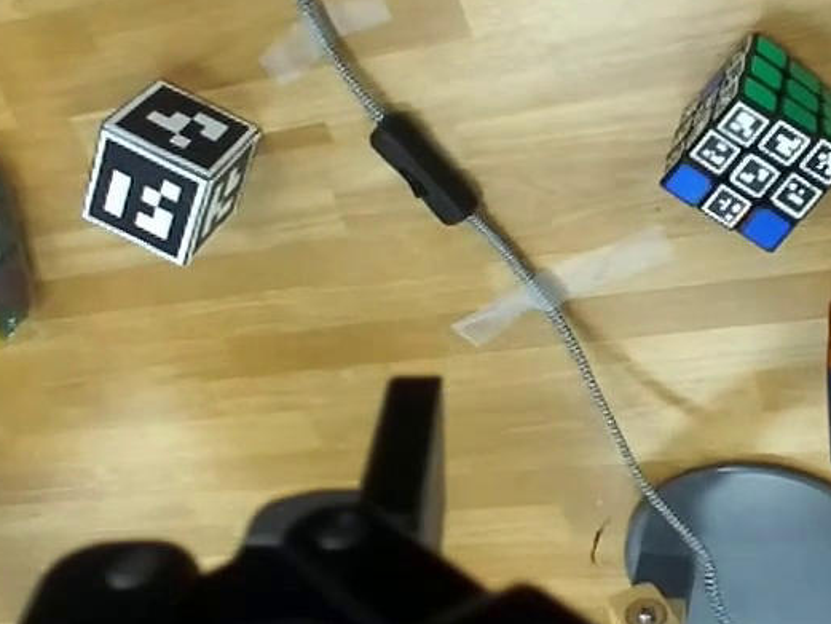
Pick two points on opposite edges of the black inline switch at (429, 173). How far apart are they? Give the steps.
Real size ~ 6.0 cm
Edge pixels: (382, 120), (468, 216)
Size in pixels = sqrt((468 - 382)**2 + (216 - 120)**2) = 129 px
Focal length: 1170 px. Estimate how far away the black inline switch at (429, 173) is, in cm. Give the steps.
Depth = focal length * real size / size in pixels = 1170 * 6.0 / 129 = 54.4 cm
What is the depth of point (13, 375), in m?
0.71
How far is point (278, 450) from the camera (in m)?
0.69
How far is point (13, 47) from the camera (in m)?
0.58
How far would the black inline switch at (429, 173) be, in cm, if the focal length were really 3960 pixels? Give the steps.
Depth = focal length * real size / size in pixels = 3960 * 6.0 / 129 = 184.2 cm
